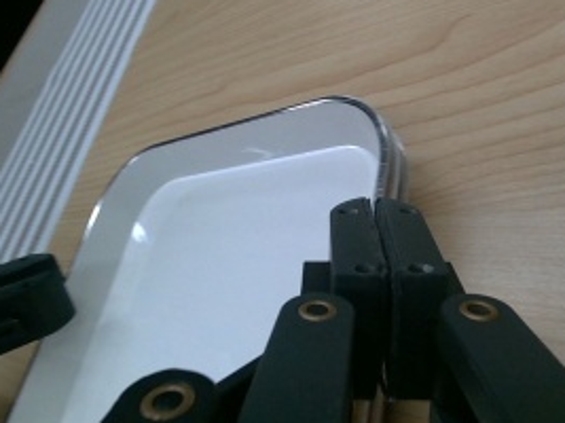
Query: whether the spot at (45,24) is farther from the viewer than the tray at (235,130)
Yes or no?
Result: yes
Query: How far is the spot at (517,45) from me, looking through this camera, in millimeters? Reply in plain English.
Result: The camera sees the spot at (517,45) at a depth of 151mm.
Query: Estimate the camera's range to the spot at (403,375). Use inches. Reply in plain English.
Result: The spot at (403,375) appears at a camera distance of 3.0in.
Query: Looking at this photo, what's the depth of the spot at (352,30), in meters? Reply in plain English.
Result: From the lens, the spot at (352,30) is about 0.212m away.
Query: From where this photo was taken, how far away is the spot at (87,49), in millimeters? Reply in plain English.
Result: The distance between the lens and the spot at (87,49) is 444mm.
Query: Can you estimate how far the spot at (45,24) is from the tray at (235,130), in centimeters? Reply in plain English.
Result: The actual distance between the tray at (235,130) and the spot at (45,24) is close to 52.6cm.
